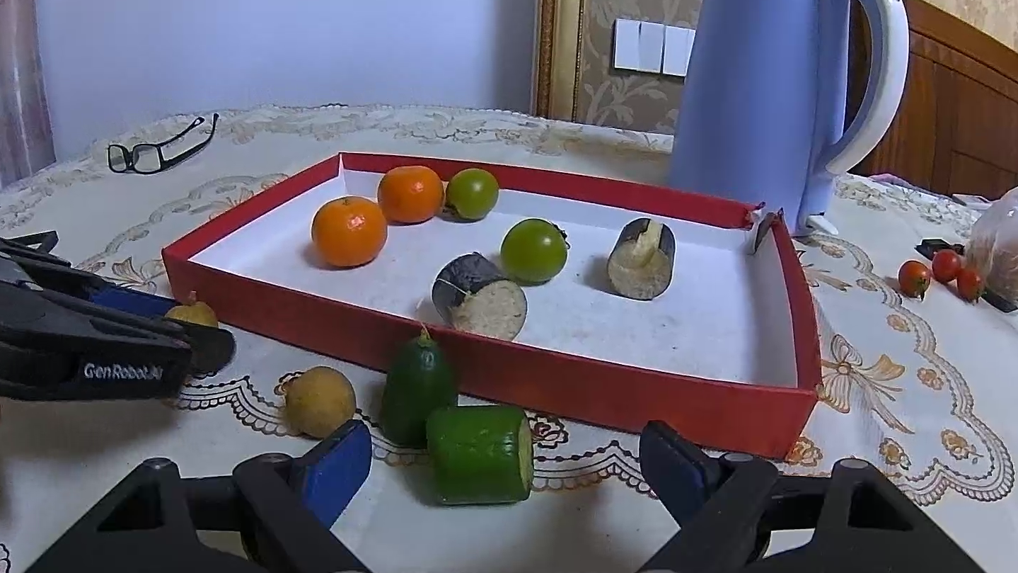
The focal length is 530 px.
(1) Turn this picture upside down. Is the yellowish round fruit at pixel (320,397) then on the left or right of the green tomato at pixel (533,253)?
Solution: right
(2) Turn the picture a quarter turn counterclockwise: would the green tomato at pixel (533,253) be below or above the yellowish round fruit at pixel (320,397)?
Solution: above
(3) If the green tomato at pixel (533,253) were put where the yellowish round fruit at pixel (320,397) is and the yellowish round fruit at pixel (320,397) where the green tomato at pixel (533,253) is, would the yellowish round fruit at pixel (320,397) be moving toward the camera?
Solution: no
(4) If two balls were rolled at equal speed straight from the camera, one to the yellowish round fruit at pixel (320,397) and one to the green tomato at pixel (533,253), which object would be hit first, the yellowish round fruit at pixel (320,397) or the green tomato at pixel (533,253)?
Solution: the yellowish round fruit
